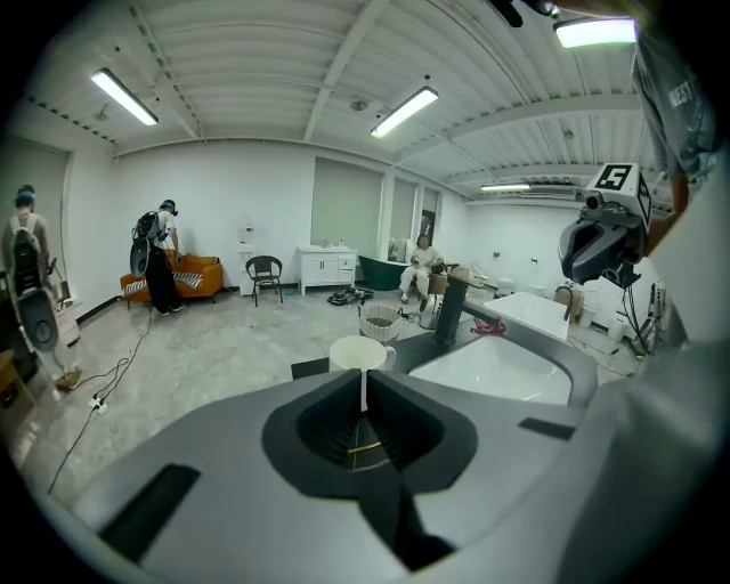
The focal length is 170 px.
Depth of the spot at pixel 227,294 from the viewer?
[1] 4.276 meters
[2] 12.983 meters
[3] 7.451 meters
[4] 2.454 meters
4
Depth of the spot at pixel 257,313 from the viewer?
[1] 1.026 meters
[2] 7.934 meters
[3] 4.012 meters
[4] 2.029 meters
4
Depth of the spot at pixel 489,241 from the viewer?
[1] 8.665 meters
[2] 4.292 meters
2
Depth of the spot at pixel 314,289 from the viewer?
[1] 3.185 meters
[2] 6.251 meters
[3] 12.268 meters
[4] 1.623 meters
1
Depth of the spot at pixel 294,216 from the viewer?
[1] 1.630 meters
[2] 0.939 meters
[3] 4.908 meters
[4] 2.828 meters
4
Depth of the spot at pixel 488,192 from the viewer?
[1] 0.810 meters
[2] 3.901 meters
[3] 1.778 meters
2
